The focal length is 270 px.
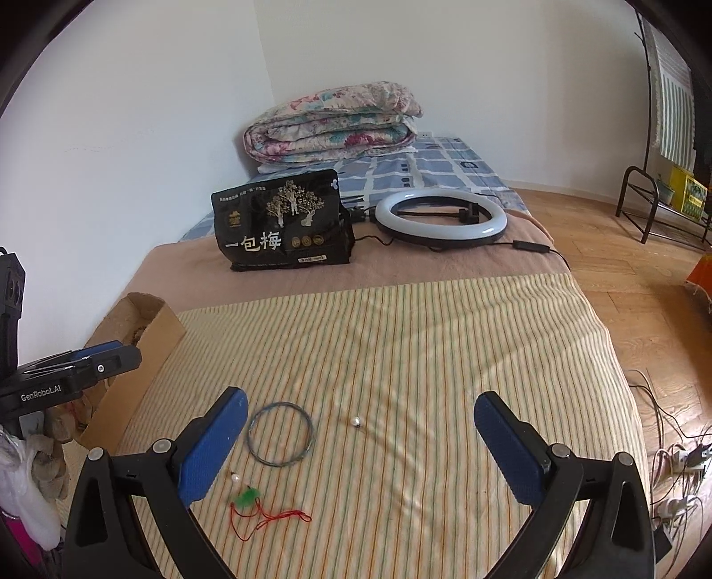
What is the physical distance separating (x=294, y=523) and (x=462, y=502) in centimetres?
14.2

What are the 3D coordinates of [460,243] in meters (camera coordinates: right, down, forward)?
(0.160, -0.103, 0.399)

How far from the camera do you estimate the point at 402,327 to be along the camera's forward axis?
31.1 cm

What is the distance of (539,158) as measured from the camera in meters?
1.203

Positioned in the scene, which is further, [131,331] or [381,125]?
[381,125]

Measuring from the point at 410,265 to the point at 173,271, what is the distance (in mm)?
528

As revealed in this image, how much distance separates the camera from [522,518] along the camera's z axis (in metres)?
0.145

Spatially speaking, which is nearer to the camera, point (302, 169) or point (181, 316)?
point (181, 316)

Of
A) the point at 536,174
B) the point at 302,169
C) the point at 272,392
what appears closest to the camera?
the point at 272,392

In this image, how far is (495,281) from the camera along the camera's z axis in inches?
13.56

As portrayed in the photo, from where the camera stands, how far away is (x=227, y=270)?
0.486m

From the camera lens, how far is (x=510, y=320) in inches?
11.48

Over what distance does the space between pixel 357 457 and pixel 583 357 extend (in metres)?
0.270

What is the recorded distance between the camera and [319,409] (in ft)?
0.845

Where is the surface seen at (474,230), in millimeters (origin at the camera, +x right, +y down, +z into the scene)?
(184, -126, 394)

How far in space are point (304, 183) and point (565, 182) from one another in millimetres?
1788

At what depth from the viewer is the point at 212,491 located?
0.652 ft

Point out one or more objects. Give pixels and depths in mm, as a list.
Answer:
- pearl (356,421): 239 mm
- box (147,339): 294 mm
